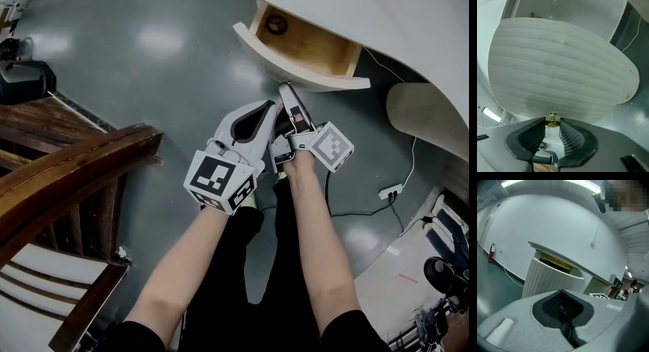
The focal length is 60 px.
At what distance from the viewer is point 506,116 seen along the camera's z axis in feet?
8.30

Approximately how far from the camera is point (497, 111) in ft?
6.43

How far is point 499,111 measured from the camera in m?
2.12

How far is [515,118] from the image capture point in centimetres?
339.9

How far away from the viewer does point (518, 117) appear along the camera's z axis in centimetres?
336.1
